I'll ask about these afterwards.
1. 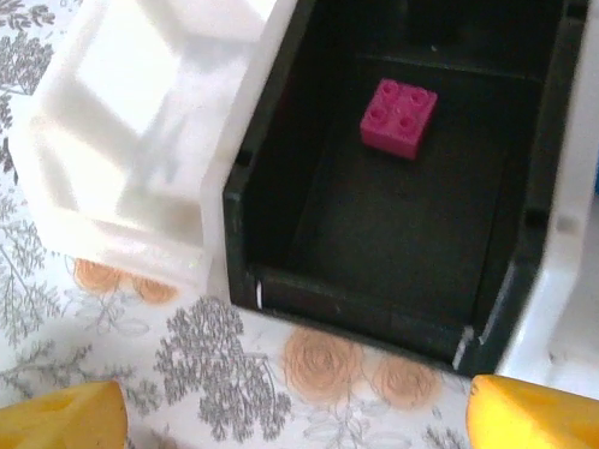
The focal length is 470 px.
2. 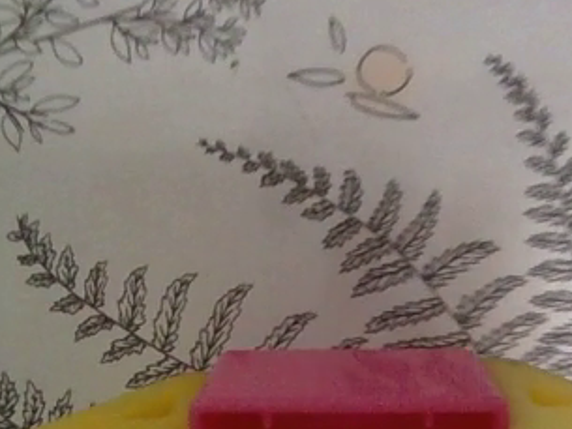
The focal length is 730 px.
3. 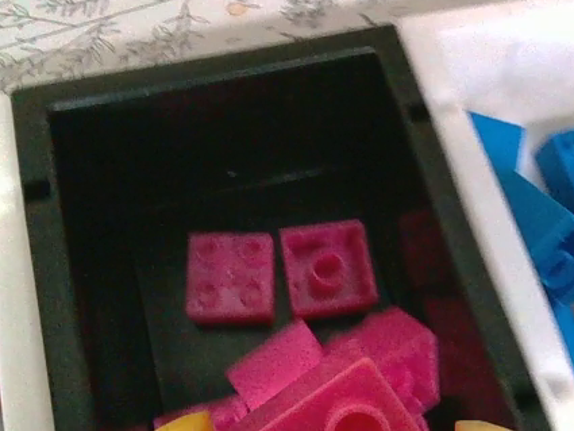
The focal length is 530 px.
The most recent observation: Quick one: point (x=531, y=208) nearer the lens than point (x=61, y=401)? No.
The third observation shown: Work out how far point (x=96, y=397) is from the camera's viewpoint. Roughly 0.134 m.
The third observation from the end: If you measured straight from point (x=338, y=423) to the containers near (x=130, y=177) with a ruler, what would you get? Roughly 0.193 m.
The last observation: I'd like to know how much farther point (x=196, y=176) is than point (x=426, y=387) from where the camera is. Roughly 0.041 m.
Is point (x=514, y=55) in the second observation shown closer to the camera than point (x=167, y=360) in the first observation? Yes.
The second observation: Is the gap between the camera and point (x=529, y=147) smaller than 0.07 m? No.
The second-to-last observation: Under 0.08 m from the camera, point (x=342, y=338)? No.
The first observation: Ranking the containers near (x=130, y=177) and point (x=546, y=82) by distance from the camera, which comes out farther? The containers near (x=130, y=177).
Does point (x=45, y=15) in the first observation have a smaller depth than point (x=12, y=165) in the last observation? No.
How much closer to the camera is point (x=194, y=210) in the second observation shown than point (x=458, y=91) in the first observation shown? 0.159 m.
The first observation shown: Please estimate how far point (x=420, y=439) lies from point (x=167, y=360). Roughly 0.137 m.
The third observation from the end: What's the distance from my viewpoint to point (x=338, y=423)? Roughly 0.228 m.
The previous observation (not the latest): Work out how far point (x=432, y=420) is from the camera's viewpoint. Roughly 0.072 m.
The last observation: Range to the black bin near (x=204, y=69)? Roughly 0.168 m.
